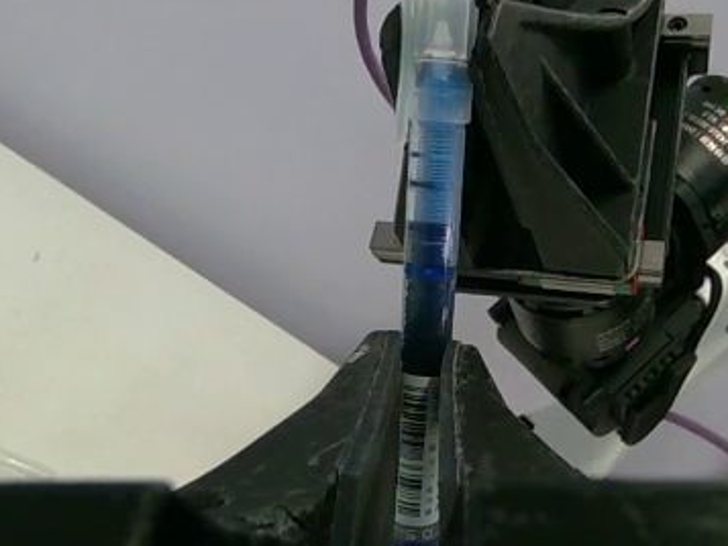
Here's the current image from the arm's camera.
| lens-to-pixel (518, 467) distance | 3 inches |
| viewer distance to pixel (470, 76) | 6 inches |
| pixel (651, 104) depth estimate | 9 inches |
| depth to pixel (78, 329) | 24 inches |
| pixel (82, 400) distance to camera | 22 inches |
